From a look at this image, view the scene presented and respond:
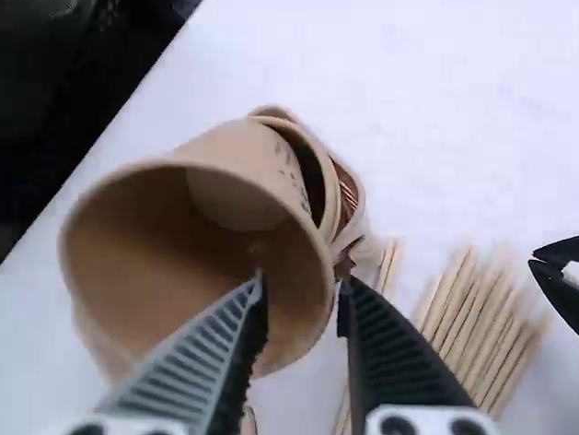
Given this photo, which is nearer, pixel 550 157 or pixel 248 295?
pixel 248 295

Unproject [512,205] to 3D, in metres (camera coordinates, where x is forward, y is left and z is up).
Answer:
(0.290, -0.155, 0.009)

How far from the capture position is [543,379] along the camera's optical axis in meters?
0.27

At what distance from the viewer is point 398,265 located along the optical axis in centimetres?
30.5

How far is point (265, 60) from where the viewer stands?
14.84 inches

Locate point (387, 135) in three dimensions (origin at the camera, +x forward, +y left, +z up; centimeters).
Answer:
(32.3, -7.6, 6.3)

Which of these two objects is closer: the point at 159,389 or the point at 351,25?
the point at 159,389

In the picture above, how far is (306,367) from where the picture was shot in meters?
0.32

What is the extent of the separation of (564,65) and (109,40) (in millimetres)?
461

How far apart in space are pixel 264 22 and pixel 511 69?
214mm

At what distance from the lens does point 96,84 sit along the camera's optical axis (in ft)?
1.62

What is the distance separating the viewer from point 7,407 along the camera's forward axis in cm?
39.4

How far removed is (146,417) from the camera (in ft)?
0.26

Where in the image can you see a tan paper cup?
[180, 234]

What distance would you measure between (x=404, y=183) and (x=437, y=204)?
0.03 m

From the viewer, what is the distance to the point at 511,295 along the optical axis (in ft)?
0.92

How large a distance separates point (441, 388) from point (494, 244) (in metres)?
0.23

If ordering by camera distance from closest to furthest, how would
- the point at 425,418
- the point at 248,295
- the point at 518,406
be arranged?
the point at 425,418 < the point at 248,295 < the point at 518,406
